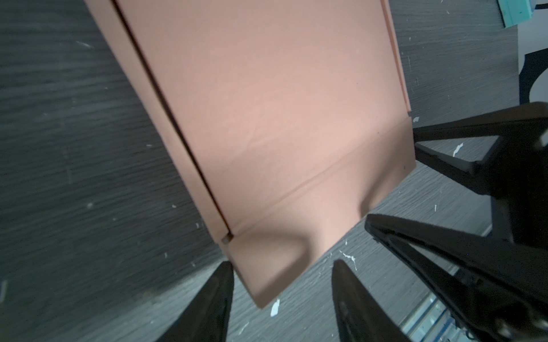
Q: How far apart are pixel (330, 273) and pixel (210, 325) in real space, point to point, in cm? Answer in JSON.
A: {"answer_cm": 12.3}
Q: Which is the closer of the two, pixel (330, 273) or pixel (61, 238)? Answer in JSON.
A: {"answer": "pixel (61, 238)"}
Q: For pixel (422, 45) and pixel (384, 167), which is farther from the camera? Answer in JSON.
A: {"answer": "pixel (422, 45)"}
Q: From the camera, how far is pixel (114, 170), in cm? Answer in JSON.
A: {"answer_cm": 9.6}
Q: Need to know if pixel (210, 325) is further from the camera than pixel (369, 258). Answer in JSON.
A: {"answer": false}
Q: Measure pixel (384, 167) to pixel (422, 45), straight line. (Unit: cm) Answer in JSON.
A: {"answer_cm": 18.2}
